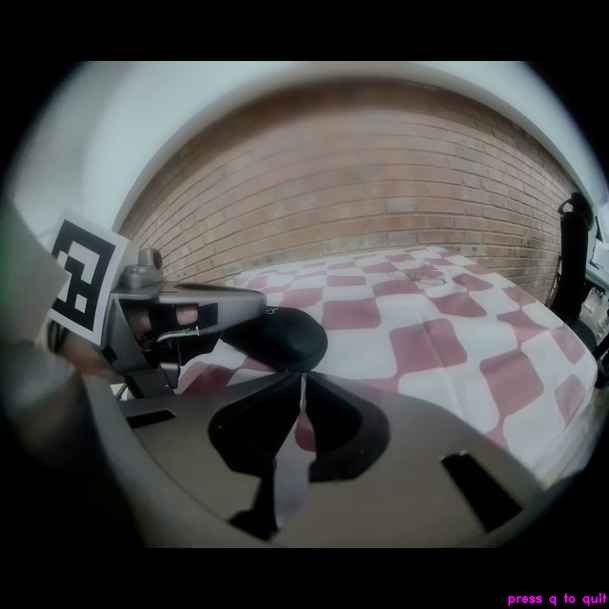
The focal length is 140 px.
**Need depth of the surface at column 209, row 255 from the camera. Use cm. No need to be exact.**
61

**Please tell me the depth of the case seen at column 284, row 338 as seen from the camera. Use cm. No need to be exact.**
13

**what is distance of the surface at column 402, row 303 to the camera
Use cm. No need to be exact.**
19

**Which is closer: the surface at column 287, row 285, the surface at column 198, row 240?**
surface at column 287, row 285

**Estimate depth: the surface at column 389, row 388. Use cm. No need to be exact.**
11

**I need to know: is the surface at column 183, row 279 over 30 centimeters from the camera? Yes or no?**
Yes

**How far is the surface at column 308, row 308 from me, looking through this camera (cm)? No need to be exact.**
25

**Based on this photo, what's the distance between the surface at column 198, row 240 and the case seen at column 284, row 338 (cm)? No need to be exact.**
75

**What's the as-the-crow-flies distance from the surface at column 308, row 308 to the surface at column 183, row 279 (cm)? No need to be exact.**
90

